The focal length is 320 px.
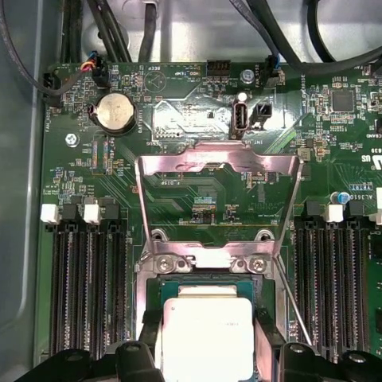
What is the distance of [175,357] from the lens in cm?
14.3

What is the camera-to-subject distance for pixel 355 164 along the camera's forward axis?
0.17m

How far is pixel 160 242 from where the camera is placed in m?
0.16

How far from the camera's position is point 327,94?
0.17 meters

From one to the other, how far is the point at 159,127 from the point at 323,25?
118 millimetres

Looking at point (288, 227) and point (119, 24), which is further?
point (119, 24)

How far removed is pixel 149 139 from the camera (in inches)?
6.69

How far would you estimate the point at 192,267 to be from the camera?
15.9 cm

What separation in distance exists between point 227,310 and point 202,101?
0.11 m

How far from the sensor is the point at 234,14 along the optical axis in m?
0.19

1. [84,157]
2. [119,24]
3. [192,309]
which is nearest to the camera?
[192,309]

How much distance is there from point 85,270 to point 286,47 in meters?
0.14

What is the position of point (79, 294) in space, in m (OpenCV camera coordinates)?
(-0.057, 0.053, 0.159)

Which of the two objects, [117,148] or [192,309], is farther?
[117,148]

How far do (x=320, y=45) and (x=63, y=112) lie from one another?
0.485ft

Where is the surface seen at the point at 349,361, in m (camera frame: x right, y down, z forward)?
(0.049, 0.053, 0.097)

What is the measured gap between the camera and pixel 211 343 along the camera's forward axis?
14.4 cm

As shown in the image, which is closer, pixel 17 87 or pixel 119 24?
pixel 17 87

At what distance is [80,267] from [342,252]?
0.435 feet

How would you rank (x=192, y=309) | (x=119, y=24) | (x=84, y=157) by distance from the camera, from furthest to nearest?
(x=119, y=24) → (x=84, y=157) → (x=192, y=309)

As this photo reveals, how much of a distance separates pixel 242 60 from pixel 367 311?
15.2 centimetres

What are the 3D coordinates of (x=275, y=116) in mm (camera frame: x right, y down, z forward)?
(46, -40, 171)

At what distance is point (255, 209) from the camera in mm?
166
